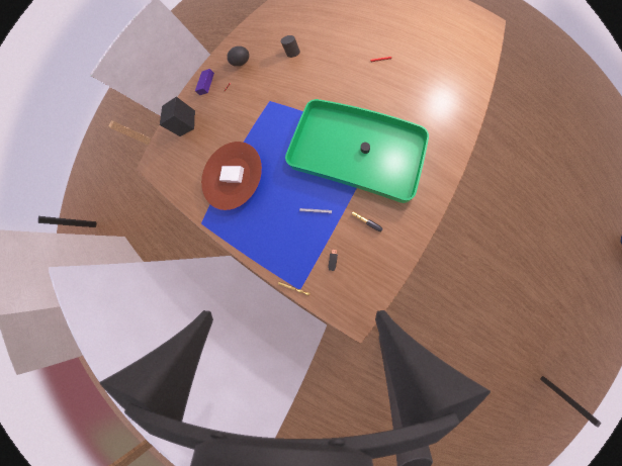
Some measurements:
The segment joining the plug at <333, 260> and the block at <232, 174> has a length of 24.9 centimeters.
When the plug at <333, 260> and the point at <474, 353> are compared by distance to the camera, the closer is the plug at <333, 260>.
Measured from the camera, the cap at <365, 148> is 35.8 centimeters away.
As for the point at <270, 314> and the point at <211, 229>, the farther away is the point at <270, 314>.
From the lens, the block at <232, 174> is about 40.5 centimeters away.
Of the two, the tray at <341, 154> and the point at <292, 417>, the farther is the point at <292, 417>.
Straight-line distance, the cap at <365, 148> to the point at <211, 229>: 33.5 centimeters.
